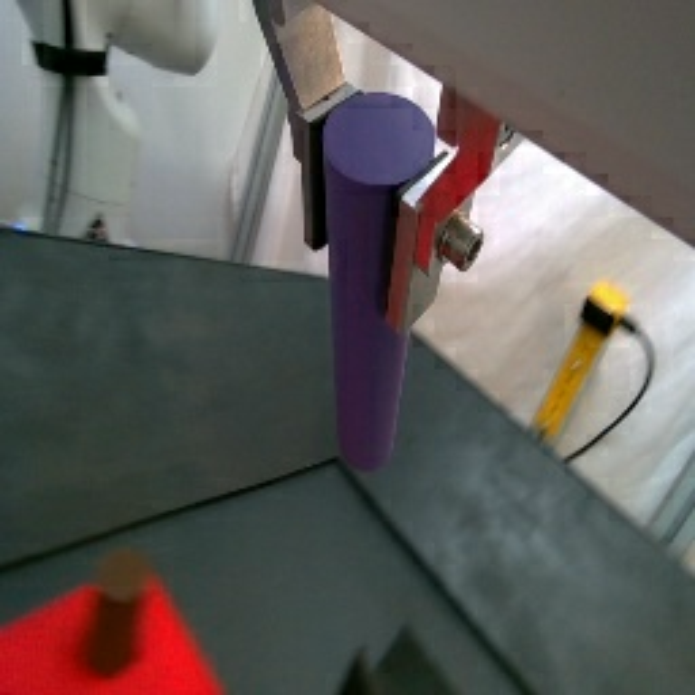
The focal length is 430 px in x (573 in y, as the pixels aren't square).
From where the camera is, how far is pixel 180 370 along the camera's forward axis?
0.457 metres

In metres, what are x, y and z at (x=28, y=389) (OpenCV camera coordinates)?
(-0.261, 0.025, 0.353)

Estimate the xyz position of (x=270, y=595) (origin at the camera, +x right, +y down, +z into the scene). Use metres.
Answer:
(-0.068, 0.182, 0.418)

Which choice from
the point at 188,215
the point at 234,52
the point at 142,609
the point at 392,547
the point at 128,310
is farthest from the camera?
the point at 188,215

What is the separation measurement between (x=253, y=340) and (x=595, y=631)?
18.43 inches

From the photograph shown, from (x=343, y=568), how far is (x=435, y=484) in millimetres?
164

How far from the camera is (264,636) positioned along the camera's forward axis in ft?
1.259

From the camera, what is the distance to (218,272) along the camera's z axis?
51.0 centimetres

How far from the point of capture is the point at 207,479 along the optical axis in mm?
465

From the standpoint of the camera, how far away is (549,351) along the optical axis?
0.650 meters

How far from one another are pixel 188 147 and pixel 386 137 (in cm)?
96.1

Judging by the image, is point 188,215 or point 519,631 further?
point 188,215

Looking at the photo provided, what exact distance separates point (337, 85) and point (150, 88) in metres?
0.892

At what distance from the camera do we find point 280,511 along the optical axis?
50.9 cm

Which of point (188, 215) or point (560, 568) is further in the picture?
point (188, 215)

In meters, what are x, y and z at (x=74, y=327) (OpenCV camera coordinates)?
(-0.242, -0.016, 0.385)

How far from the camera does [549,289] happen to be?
2.102 feet

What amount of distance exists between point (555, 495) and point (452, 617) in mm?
179

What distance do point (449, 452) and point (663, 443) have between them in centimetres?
28.4

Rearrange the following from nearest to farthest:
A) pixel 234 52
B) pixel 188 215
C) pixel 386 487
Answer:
pixel 386 487, pixel 234 52, pixel 188 215

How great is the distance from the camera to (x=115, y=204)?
0.559 m

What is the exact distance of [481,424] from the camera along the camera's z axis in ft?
1.982

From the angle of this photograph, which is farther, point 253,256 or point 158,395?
point 253,256
